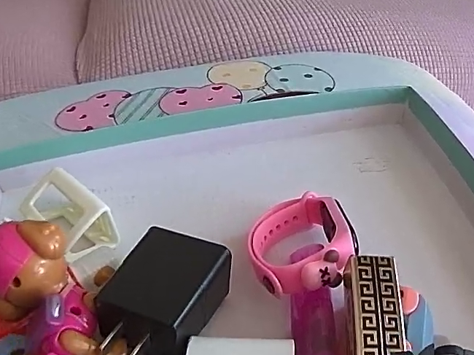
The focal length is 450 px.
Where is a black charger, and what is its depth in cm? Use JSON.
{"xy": [169, 284], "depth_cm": 17.9}
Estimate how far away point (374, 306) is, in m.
0.160
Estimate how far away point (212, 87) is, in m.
0.351
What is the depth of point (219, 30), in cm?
46.0
